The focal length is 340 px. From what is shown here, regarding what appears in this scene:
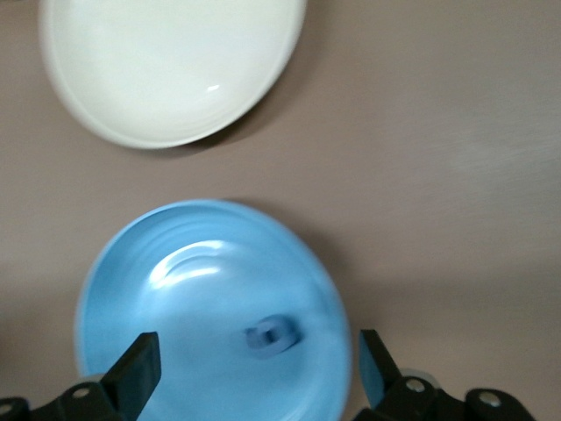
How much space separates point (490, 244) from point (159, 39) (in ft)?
0.947

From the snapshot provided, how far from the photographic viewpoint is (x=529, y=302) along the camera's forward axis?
0.679 feet

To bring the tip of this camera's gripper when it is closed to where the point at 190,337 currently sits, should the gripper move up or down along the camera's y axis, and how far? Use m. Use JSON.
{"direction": "down", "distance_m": 0.036}

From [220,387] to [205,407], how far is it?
0.065 feet

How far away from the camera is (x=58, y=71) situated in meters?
0.279

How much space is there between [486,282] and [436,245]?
0.038 metres

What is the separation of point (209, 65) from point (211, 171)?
8.2 cm

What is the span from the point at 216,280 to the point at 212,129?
0.111 m

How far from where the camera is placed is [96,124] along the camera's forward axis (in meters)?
0.268

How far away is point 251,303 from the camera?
0.806 feet

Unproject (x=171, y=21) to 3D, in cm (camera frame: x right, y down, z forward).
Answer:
(-9.0, -15.4, 27.1)

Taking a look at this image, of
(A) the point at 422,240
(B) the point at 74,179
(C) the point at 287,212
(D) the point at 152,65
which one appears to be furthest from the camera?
(B) the point at 74,179

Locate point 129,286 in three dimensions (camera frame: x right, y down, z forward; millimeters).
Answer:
(-119, 58, 261)

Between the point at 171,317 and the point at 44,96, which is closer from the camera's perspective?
the point at 171,317

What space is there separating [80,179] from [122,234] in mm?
89

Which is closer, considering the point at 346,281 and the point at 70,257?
the point at 346,281

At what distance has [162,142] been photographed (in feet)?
0.828

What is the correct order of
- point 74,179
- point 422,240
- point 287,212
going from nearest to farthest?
point 422,240 < point 287,212 < point 74,179

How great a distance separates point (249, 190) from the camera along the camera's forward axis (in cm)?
25.3

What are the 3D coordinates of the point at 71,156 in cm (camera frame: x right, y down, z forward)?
(-18.6, -4.9, 29.7)

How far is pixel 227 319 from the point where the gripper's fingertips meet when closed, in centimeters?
9.6

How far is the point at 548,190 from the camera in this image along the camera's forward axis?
8.09 inches

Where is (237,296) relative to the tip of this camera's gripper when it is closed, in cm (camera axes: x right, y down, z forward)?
(-2.2, 0.2, 8.6)

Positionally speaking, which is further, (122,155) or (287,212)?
(122,155)

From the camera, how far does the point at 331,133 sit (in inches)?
9.42

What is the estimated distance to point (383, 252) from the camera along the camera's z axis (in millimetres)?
229

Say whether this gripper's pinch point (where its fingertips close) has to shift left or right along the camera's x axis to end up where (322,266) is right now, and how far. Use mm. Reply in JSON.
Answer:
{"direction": "right", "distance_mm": 39}
